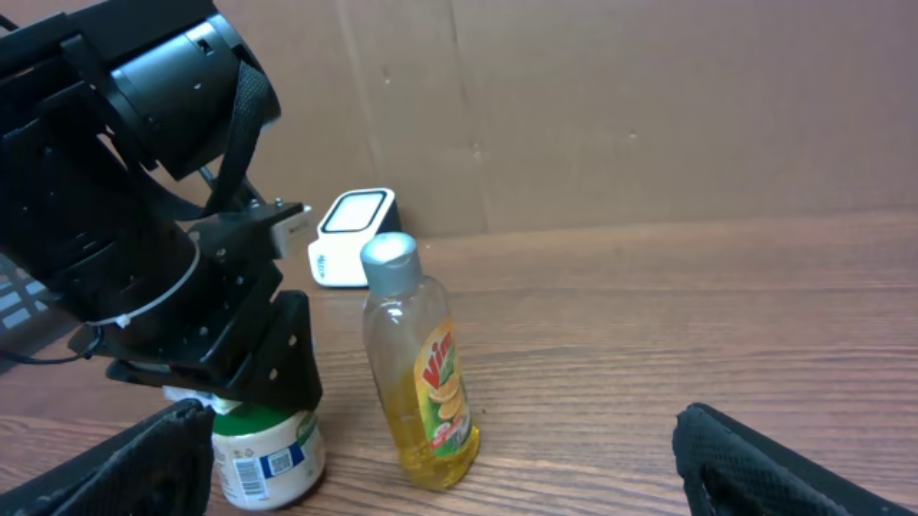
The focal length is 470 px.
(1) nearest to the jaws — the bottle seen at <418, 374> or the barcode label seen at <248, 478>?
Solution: the bottle
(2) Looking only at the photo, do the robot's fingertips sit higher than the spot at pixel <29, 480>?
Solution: yes
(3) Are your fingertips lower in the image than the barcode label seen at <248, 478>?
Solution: no
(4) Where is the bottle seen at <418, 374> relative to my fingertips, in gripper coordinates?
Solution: 0.022 m to the left, 0.098 m down and 0.138 m forward
